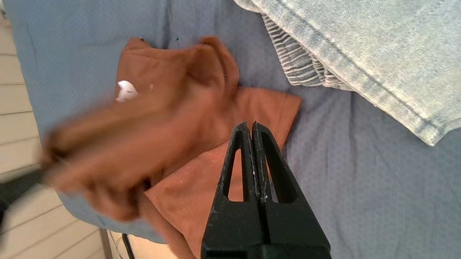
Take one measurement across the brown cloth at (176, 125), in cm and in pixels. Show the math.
Physical span ≈ 25.6 cm
Edge pixels: (109, 216), (230, 54)
Span in the image = √((230 − 109)² + (216 − 54)²) = 202 px
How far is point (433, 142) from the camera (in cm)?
22.0
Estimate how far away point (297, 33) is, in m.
0.196
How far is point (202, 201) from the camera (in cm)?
28.6
